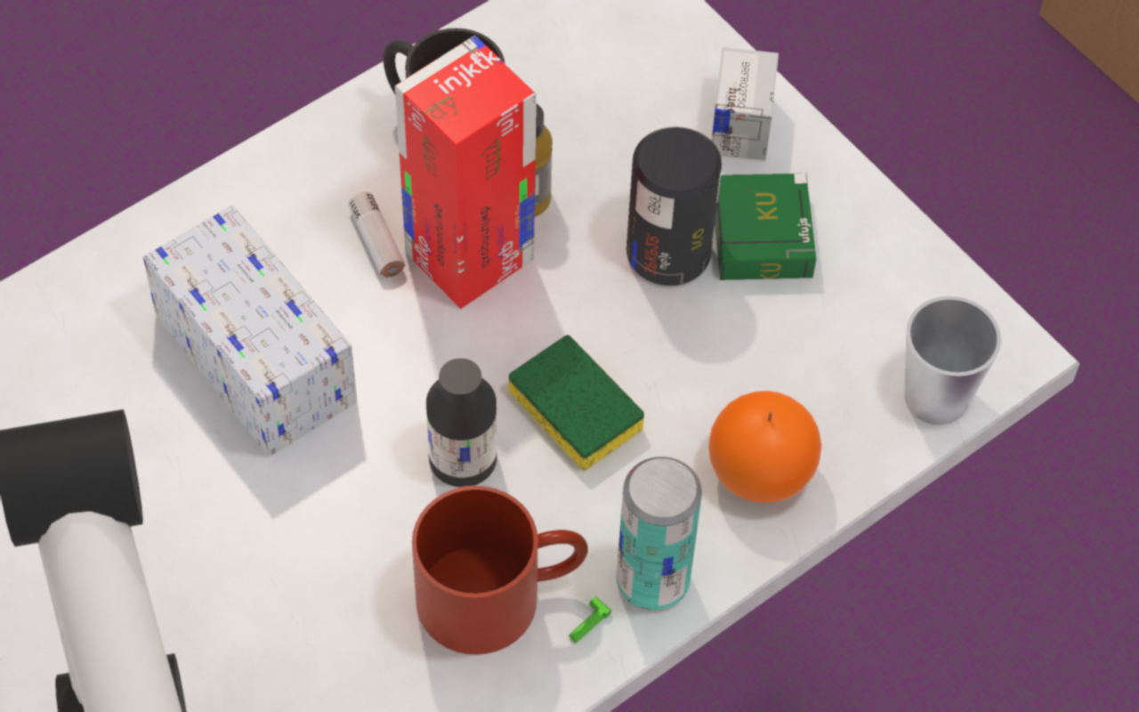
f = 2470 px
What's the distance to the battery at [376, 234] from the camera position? 1.90 meters.
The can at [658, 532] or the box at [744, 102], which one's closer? The can.
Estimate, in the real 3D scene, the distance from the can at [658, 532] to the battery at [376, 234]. 0.38 meters.
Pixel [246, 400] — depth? 1.78 meters.
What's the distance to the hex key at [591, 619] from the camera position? 1.74 meters.
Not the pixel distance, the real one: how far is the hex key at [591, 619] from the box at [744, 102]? 0.44 meters.
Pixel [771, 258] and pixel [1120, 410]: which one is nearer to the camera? Pixel [771, 258].
